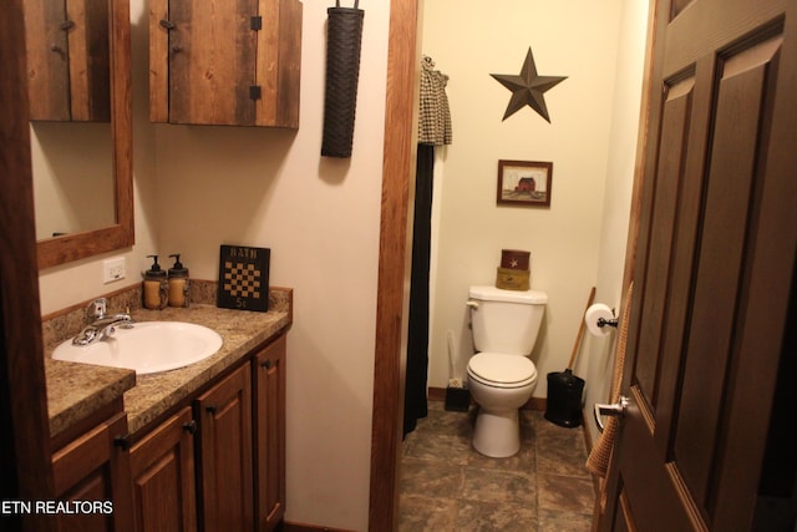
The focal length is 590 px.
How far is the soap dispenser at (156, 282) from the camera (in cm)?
212.1
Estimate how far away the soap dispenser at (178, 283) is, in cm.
217.6
